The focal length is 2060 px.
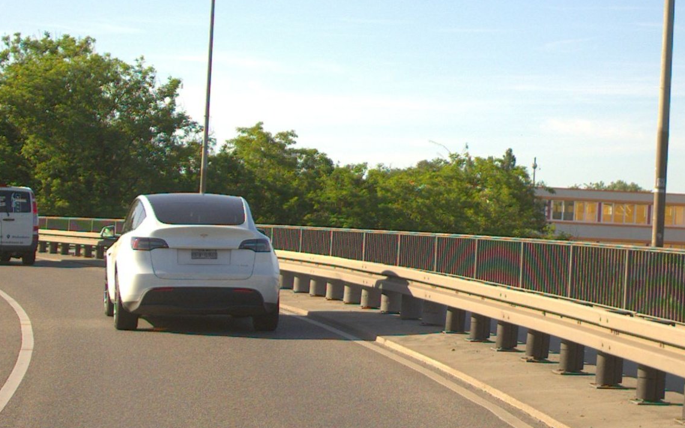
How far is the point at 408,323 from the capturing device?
80.0ft

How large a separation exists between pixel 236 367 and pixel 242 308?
172 inches

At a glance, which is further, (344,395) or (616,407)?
(344,395)

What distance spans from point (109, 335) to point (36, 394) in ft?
22.4

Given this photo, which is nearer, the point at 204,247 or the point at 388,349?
the point at 388,349

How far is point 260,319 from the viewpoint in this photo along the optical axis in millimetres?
23114

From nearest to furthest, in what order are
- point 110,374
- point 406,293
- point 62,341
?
point 110,374
point 62,341
point 406,293

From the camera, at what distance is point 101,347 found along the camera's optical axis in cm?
2108

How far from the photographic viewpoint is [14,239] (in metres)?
47.9

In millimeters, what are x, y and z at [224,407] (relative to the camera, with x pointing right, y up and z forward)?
(-872, -1419, 15183)

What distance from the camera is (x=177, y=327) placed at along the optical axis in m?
24.2

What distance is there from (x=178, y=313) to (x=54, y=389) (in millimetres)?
6816

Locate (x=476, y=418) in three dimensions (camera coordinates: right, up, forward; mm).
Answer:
(965, -1460, 14752)

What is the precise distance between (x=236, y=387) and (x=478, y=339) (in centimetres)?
522

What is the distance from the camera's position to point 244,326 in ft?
80.3

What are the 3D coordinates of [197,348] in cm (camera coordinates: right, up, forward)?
(-148, -136, 2103)

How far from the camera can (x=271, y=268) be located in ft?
76.2

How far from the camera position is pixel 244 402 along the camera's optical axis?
15517 mm

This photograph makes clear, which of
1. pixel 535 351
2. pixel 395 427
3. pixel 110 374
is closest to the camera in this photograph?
pixel 395 427

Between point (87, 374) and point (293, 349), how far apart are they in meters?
3.82

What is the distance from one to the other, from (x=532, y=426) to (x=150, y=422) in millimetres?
2635

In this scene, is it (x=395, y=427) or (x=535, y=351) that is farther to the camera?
(x=535, y=351)

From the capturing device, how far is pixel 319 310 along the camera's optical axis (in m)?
28.2
